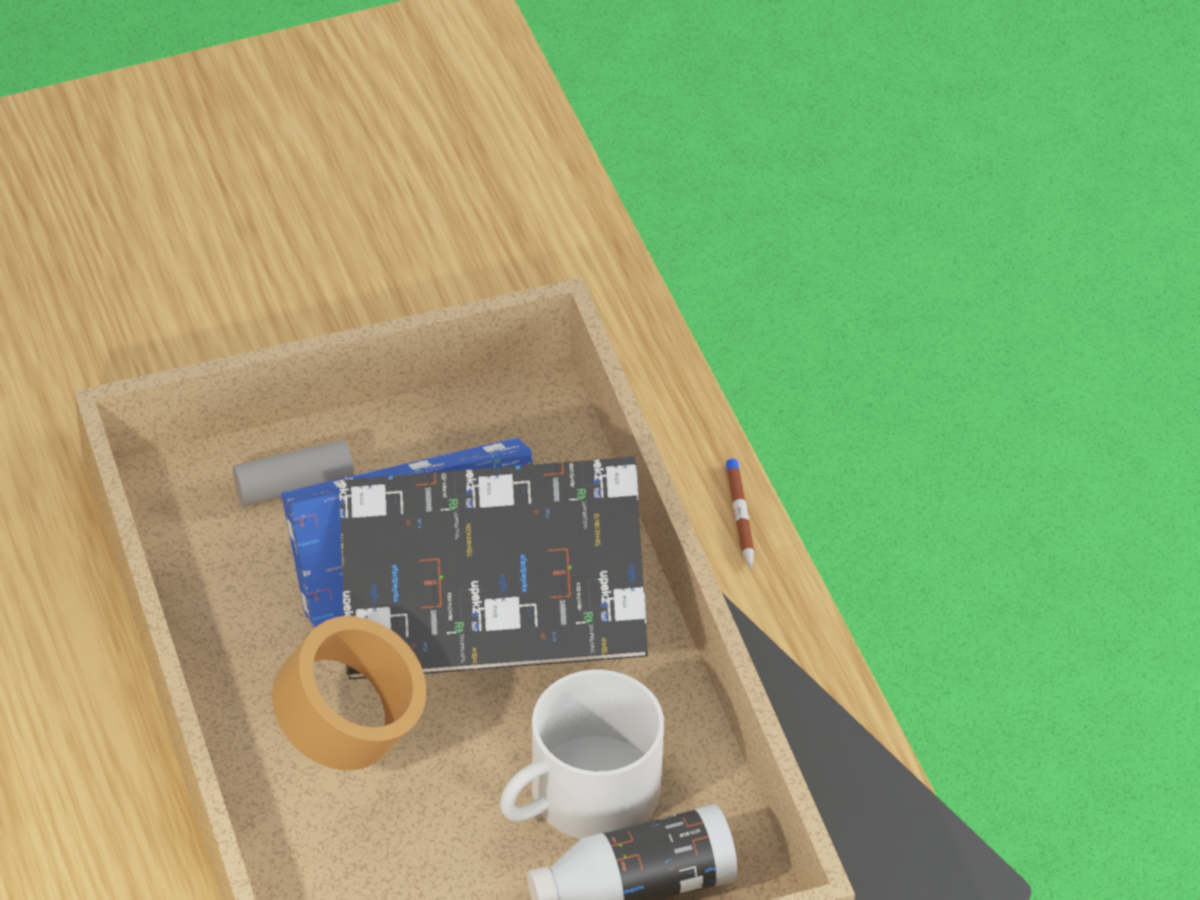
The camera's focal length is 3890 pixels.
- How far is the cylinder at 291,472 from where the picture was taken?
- About 9.6 ft
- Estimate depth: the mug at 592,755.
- About 9.1 ft
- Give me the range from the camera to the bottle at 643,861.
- About 8.8 ft
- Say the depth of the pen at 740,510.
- About 9.6 ft
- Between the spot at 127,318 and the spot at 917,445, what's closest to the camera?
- The spot at 127,318
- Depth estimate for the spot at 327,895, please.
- About 8.9 ft
